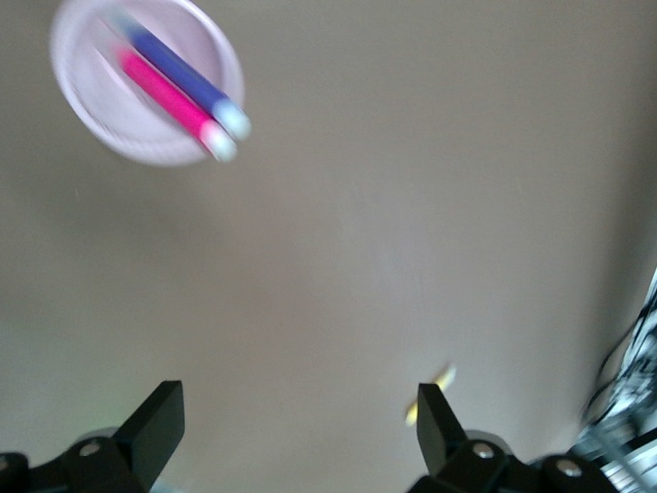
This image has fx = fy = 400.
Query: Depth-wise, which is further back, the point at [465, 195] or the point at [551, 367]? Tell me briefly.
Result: The point at [551, 367] lies farther out.
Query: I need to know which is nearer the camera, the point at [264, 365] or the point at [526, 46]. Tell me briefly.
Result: The point at [526, 46].
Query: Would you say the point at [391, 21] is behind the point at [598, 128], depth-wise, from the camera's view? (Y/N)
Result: N
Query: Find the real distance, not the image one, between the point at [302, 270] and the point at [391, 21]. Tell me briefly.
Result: That's roughly 10.4 inches.
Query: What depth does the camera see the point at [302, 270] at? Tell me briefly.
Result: Around 17.9 inches.
